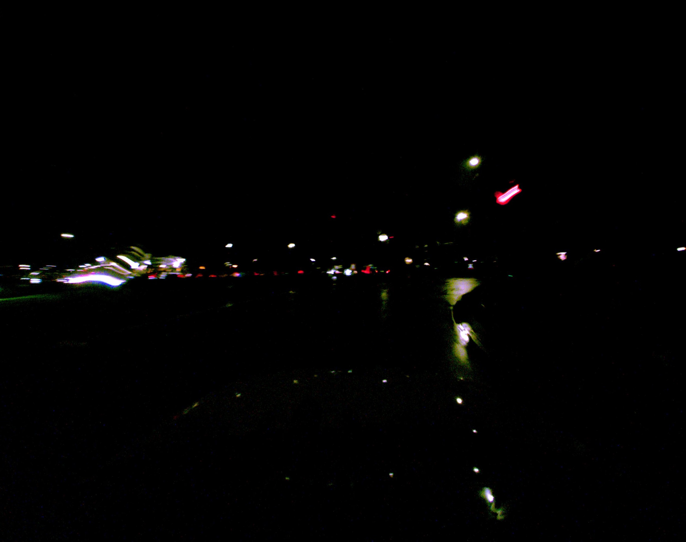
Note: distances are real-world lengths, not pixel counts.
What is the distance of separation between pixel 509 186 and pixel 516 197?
286 mm

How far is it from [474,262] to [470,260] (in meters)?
0.73

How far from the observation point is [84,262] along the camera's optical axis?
3512 centimetres

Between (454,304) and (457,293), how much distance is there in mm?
4865

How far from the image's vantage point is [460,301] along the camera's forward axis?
32.2 ft

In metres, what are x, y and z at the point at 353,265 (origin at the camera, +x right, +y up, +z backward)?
(0.97, 0.66, -45.70)

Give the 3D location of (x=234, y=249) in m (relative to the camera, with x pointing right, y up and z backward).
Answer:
(-12.00, 2.07, -27.29)

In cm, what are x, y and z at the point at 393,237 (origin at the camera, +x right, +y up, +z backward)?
(814, 554, -4543)

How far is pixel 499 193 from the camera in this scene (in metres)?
5.05

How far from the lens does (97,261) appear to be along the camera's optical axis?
1416 inches

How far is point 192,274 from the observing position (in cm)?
6423

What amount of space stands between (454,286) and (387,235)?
2836cm

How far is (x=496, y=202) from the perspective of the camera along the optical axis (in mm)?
5104

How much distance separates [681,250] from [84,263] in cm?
5349

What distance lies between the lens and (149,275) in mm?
57662

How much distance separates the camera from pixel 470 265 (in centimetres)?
4546

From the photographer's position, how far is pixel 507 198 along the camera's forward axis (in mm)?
4983
